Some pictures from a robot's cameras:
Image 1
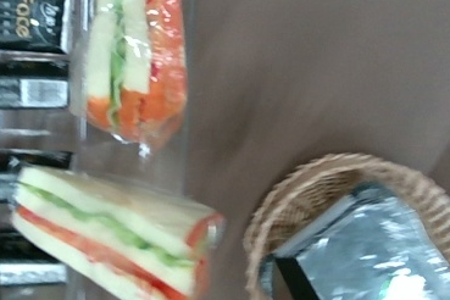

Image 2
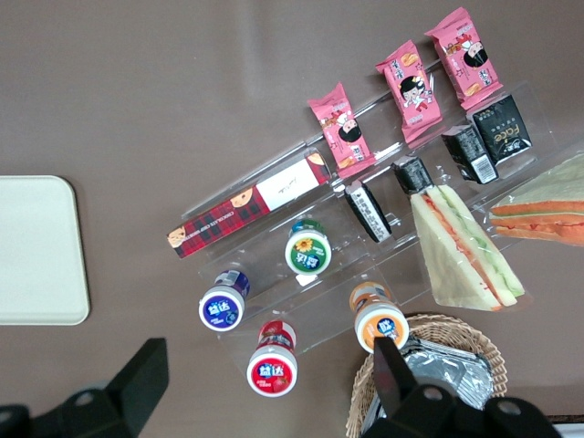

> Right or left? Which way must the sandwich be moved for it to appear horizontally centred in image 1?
right
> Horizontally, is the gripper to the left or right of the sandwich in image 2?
left
